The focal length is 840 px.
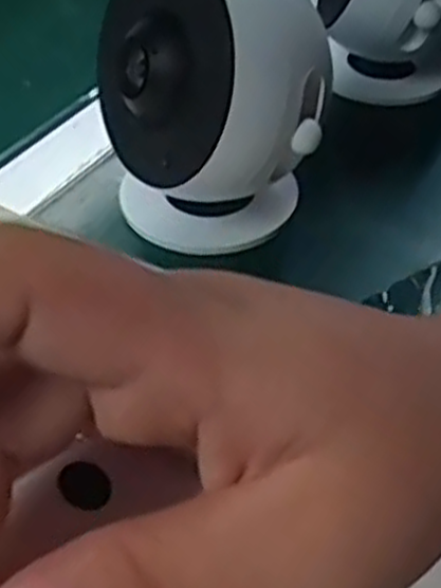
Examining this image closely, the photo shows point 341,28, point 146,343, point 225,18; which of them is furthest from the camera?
point 341,28

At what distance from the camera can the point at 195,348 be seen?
128mm

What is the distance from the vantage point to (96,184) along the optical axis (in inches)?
18.35

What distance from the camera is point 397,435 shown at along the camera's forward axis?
13.4 cm

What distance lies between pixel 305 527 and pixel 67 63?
0.465 metres

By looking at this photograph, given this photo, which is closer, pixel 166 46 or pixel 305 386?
pixel 305 386

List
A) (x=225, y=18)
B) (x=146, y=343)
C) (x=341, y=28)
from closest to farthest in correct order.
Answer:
(x=146, y=343) → (x=225, y=18) → (x=341, y=28)

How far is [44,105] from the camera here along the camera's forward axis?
516mm

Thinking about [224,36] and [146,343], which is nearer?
[146,343]

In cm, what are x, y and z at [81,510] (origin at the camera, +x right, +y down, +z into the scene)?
(-2.6, 4.2, 16.7)

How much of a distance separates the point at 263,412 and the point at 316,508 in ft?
0.056

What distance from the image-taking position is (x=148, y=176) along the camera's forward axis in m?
0.398

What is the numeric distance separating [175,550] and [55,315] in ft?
0.133

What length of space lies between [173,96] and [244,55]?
39mm

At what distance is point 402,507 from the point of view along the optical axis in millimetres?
132

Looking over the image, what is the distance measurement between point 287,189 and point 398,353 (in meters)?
0.317

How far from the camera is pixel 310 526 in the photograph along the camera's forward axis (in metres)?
0.129

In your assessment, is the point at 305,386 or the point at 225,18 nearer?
the point at 305,386

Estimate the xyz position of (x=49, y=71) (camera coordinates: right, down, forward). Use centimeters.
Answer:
(-10.5, -14.0, 54.3)

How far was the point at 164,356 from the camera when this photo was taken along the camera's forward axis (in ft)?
0.414

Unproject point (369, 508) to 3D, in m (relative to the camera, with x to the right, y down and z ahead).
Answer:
(0.024, 0.034, 0.130)

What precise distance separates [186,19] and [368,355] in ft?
0.869

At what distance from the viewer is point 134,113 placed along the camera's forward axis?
1.284ft
